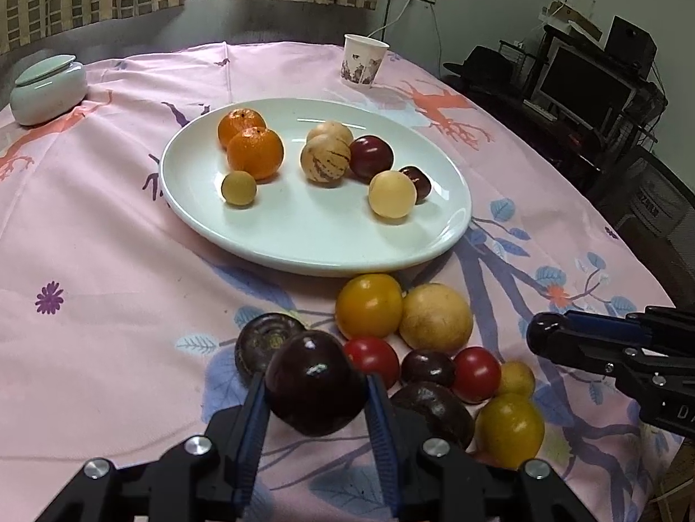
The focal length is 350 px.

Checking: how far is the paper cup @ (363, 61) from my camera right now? approx. 44.1 centimeters
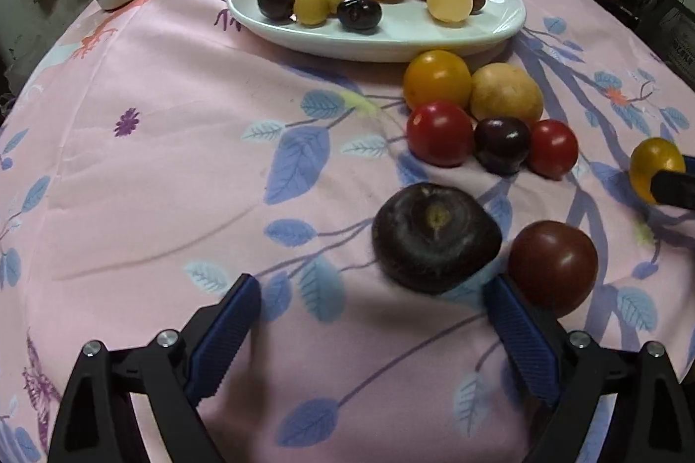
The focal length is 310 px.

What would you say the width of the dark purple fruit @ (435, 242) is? approx. 4.5 centimeters
